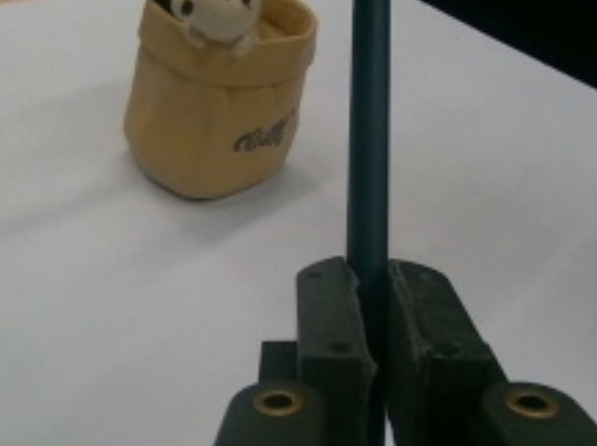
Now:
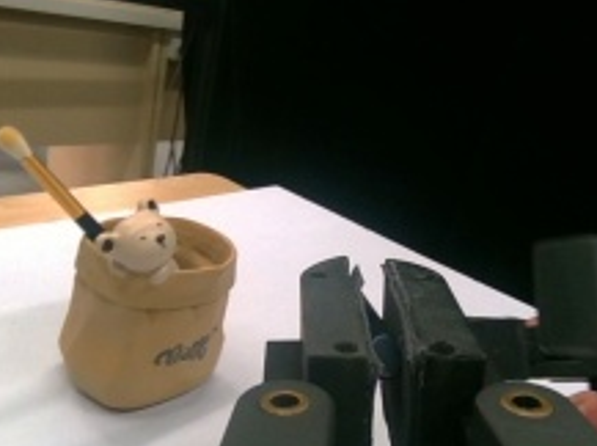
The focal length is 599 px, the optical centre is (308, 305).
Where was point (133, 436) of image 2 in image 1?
[212, 227]
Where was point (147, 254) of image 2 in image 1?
[230, 19]
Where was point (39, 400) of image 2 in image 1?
[111, 190]
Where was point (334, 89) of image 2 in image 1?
out of view
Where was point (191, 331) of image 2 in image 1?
[270, 113]
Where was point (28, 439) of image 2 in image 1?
[110, 229]
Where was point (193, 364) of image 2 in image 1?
[271, 151]
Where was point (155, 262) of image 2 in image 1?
[238, 29]
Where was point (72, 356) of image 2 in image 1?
[142, 142]
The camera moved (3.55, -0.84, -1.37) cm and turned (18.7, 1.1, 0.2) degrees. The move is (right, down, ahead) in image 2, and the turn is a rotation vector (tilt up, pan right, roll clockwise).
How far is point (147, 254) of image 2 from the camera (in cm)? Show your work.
Match in image 1: (230, 19)
Lens distortion: small
Without the rotation = (230, 19) rotated by (-18.7, -1.1, -0.2) degrees = (225, 233)
Parallax in x = 225 − 147 = 78 px
Pixels from centre = 225 − 308 = -83 px
Depth = (focal length × move right − pixels from centre × move ahead) ÷ parallax = (599 × 3.55 − (-83) × (-1.37)) ÷ 78 = (2126.45 − 113.71) ÷ 78 = 2012.74 ÷ 78 = 25.8 cm
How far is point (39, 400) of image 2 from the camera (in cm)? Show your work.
Match in image 1: (111, 190)
Lens distortion: small
Without the rotation = (111, 190) rotated by (-18.7, -1.1, -0.2) degrees = (100, 388)
Parallax in x = 100 − 39 = 61 px
Pixels from centre = 100 − 308 = -208 px
Depth = (focal length × move right − pixels from centre × move ahead) ÷ parallax = (599 × 3.55 − (-208) × (-1.37)) ÷ 61 = (2126.45 − 284.96) ÷ 61 = 1841.49 ÷ 61 = 30.2 cm
